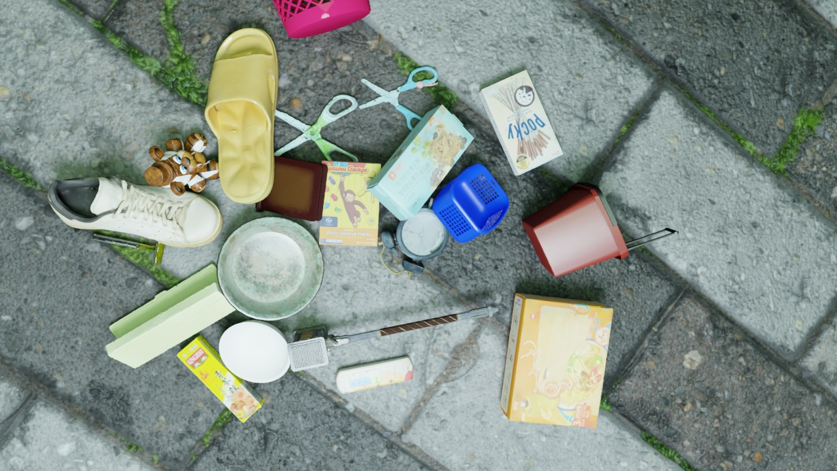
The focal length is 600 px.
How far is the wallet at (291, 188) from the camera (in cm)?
91.0
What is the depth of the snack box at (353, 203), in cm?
92.8
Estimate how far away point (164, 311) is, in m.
0.87
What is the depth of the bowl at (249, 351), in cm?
92.5
